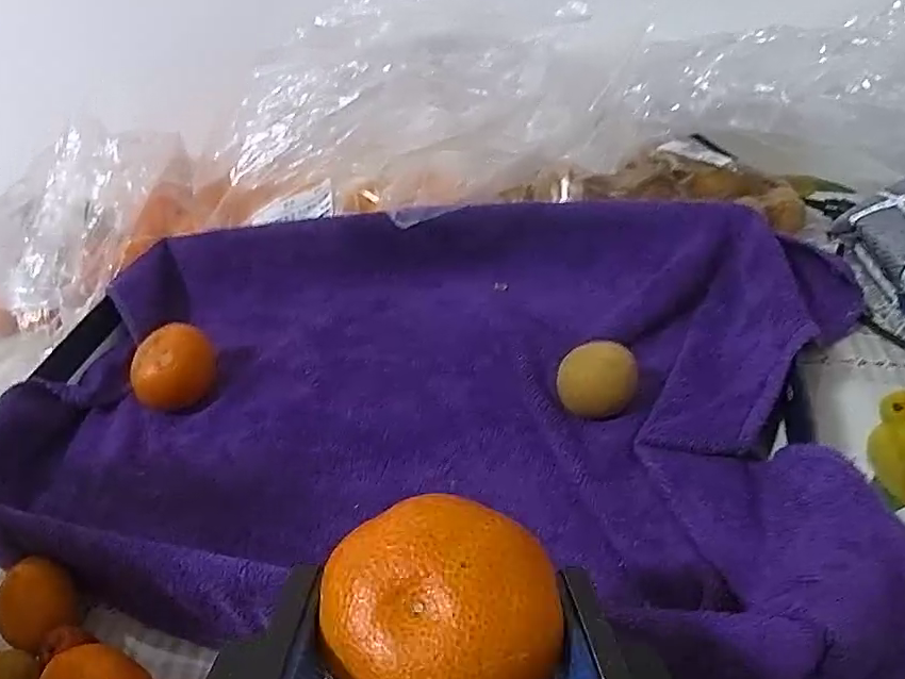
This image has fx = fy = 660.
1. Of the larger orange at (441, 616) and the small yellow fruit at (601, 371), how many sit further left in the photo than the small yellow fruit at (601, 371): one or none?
one
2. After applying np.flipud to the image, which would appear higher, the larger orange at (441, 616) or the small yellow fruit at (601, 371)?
the larger orange
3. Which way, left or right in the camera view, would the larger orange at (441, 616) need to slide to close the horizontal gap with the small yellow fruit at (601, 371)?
right
